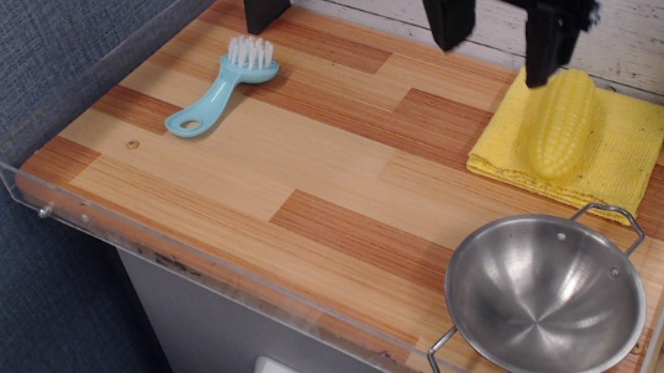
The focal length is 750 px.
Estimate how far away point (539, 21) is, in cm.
33.2
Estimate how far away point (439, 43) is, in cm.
39.1
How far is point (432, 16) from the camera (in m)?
0.38
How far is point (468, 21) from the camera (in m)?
0.40
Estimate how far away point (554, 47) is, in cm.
33.9
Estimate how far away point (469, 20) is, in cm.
39.9
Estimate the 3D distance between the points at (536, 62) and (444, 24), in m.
0.06
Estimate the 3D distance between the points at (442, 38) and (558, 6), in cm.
7.8
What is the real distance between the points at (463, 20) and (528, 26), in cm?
6.2
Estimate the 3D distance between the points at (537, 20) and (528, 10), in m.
0.006
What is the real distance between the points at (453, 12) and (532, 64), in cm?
5.6
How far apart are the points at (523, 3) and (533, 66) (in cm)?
3.0
